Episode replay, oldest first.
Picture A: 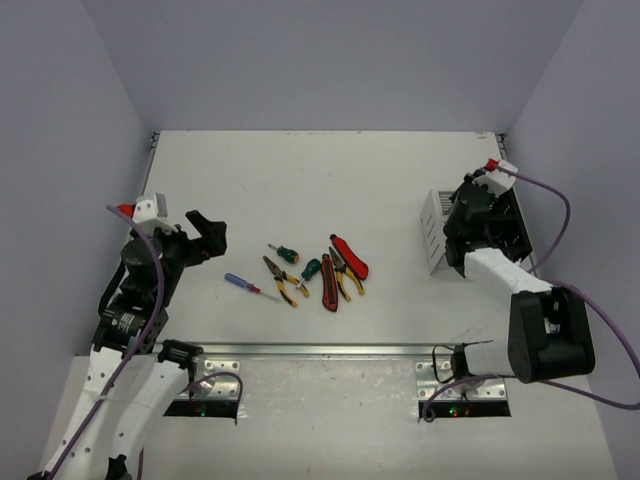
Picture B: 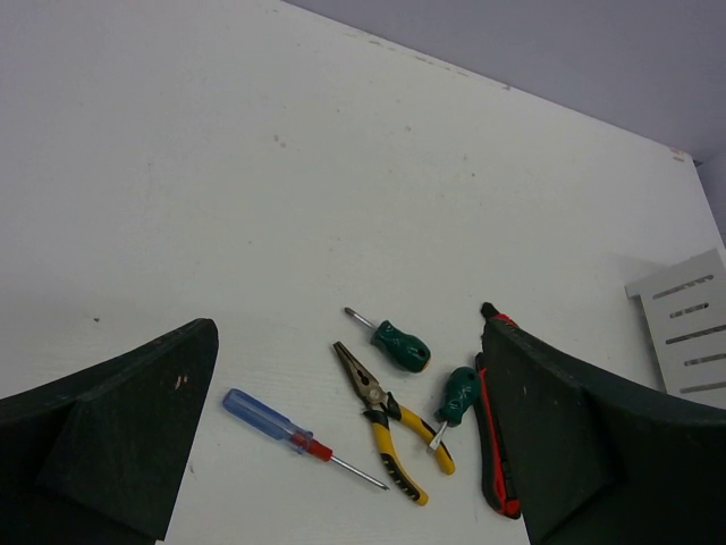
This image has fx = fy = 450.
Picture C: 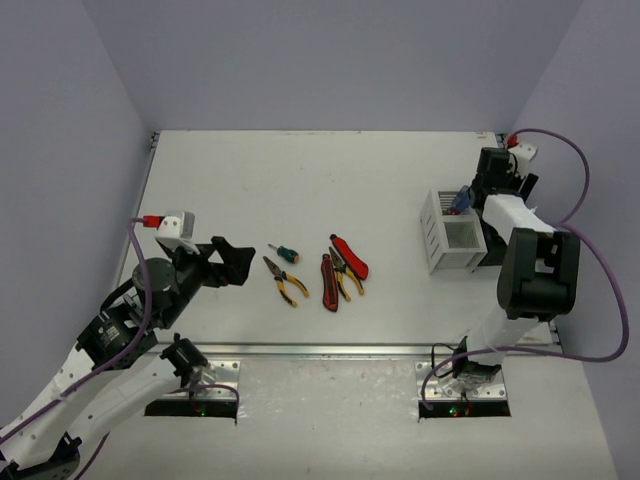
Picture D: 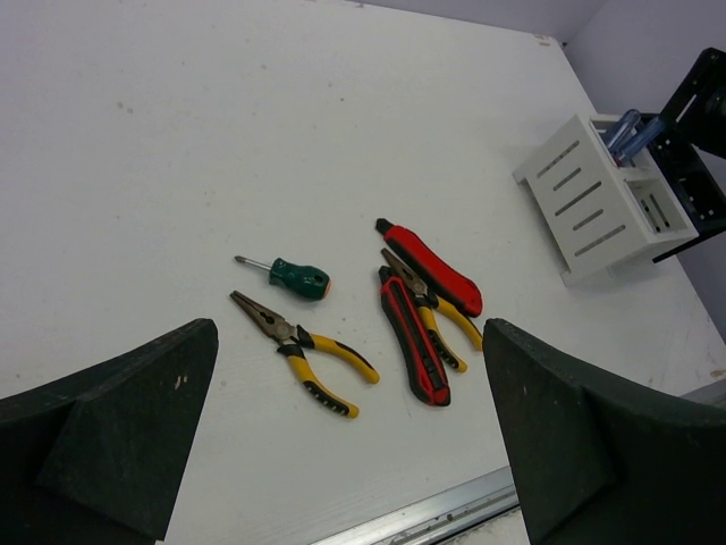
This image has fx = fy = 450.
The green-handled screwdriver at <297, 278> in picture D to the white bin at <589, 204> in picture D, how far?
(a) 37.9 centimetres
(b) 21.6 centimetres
(a)
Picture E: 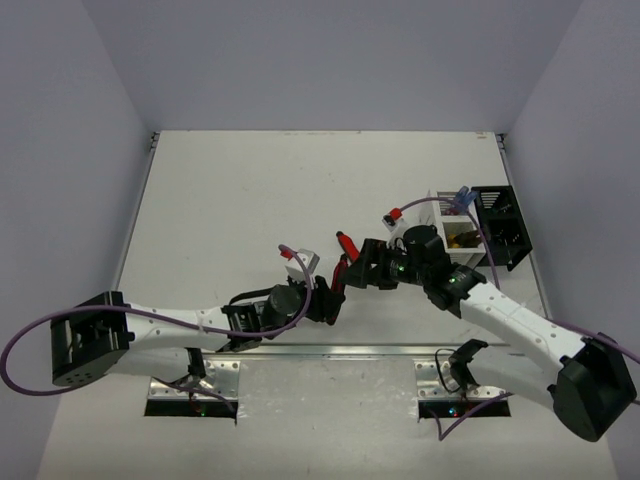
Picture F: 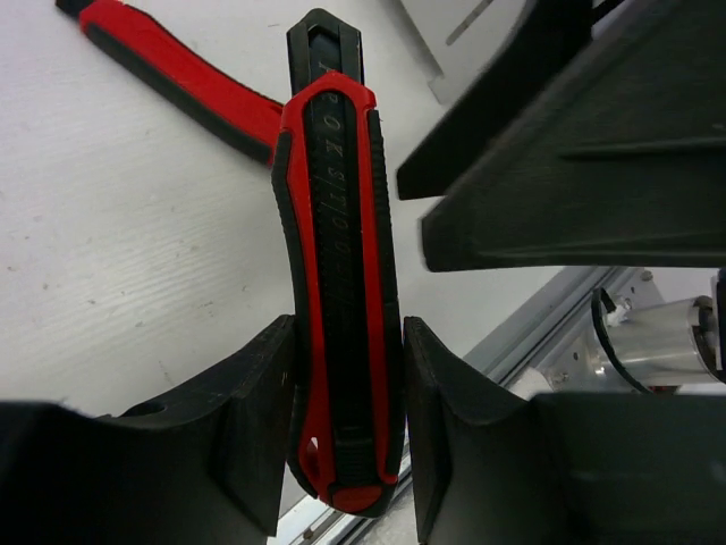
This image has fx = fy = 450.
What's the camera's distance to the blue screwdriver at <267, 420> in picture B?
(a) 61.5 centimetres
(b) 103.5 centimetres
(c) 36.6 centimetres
(c)
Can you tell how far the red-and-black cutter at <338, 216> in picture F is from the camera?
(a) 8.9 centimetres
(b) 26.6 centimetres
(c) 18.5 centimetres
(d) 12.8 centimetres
(d)
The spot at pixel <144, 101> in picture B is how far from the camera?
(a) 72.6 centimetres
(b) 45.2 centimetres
(b)
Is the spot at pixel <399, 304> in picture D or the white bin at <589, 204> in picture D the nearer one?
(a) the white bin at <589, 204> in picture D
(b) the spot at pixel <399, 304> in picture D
(b)
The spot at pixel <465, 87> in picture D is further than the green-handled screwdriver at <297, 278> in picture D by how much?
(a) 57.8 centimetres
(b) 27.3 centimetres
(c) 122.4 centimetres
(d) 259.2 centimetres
(b)
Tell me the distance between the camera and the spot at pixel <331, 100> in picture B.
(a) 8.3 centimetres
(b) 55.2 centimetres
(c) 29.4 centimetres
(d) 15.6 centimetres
(b)
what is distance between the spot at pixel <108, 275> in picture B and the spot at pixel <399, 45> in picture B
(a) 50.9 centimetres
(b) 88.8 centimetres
(a)
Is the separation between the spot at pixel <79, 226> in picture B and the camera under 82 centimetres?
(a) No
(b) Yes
(b)
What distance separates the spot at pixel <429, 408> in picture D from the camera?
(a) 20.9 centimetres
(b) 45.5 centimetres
(b)
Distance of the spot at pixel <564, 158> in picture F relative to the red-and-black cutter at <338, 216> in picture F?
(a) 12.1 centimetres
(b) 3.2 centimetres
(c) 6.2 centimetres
(c)
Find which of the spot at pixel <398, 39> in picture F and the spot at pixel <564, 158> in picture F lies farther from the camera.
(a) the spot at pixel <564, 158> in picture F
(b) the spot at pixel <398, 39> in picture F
(b)
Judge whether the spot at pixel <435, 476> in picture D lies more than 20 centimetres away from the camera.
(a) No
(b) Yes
(b)
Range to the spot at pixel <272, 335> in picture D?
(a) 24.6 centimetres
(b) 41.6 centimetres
(b)
